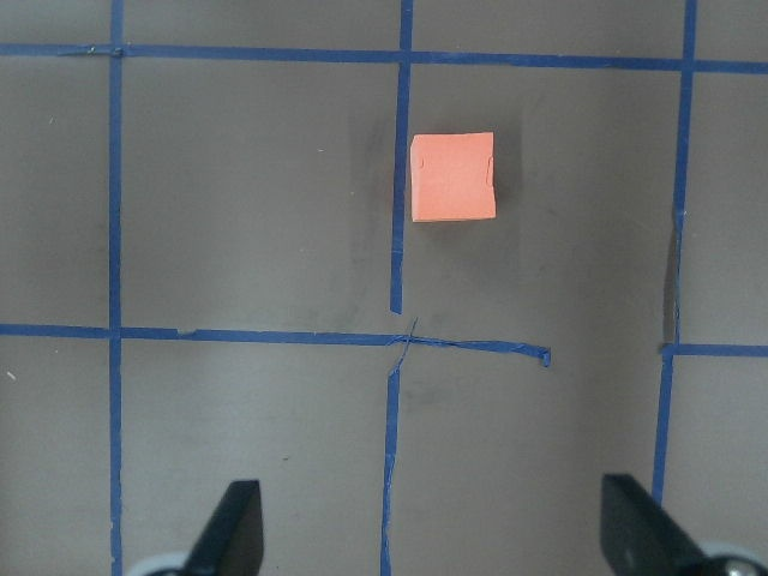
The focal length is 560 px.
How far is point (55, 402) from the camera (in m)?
0.49
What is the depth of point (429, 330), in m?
0.48
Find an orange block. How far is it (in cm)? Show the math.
Position in the image: (451, 165)
Edge pixels: (451, 135), (453, 220)
Size in the image = sqrt((453 - 451)**2 + (220 - 135)**2) = 85 px
Physical size ~ 6.3 cm
Distance from the camera = focal length * physical size / size in the image = 560 * 6.3 / 85 = 41.5 cm
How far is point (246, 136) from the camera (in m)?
0.47
